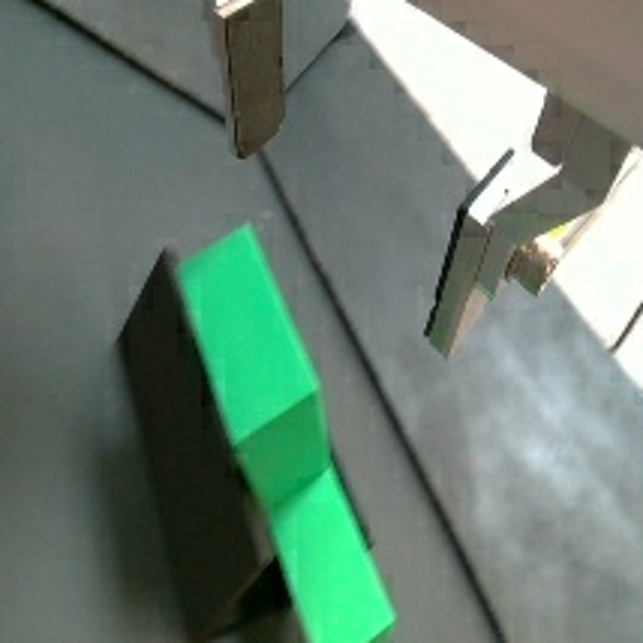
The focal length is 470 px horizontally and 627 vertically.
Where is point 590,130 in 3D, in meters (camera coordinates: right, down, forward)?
(0.048, -0.025, 0.083)

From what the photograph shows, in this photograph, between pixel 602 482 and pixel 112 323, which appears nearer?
pixel 112 323

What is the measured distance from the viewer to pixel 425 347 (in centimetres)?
42.3

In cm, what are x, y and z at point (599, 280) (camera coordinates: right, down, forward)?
(47.0, -5.2, 79.8)

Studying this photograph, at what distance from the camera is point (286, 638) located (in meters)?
0.211

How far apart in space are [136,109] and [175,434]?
11.05 inches

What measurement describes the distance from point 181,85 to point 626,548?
0.492 metres

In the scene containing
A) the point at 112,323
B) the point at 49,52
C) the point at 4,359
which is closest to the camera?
the point at 4,359

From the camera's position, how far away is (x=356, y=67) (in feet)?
1.949

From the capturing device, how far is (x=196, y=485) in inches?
7.28

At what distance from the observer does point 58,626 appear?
0.152 metres

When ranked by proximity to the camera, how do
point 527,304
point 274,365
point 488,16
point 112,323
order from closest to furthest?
point 488,16, point 274,365, point 112,323, point 527,304

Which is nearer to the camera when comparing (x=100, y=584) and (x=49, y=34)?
(x=100, y=584)

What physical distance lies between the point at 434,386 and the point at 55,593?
1.029ft

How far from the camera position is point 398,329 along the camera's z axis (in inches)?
17.02

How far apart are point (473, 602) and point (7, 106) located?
15.42 inches

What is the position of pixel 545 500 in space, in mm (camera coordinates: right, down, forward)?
(171, 103, 363)

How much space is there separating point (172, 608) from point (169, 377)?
0.229 ft

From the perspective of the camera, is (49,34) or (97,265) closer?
(97,265)

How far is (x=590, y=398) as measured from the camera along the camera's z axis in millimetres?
396

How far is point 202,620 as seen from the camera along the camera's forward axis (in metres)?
0.176

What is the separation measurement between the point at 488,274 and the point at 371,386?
310 mm

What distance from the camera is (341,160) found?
1.731ft
